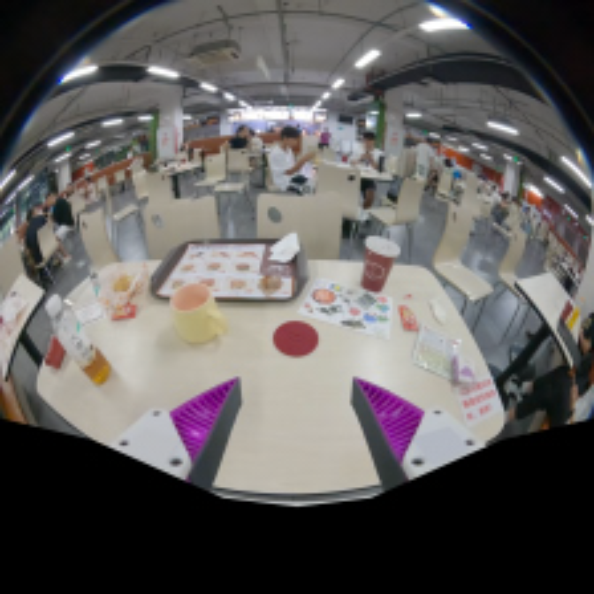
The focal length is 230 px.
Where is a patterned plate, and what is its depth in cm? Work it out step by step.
Pixel: (348, 308)
Endpoints: (310, 296), (391, 319)
Apparent span = sqrt((391 - 310)^2 + (319 - 296)^2) = 84 px
Physical span: about 20.4 cm
Depth = focal length * physical span / apparent span = 230 * 20.4 / 84 = 55.9 cm
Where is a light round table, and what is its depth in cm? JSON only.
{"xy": [293, 399], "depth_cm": 35.9}
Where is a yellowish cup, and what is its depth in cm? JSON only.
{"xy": [194, 311], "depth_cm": 38.3}
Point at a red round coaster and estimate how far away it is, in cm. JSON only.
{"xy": [295, 338], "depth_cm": 46.1}
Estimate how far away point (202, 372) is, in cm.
38.5
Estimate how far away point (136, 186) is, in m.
2.630
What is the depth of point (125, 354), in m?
0.389
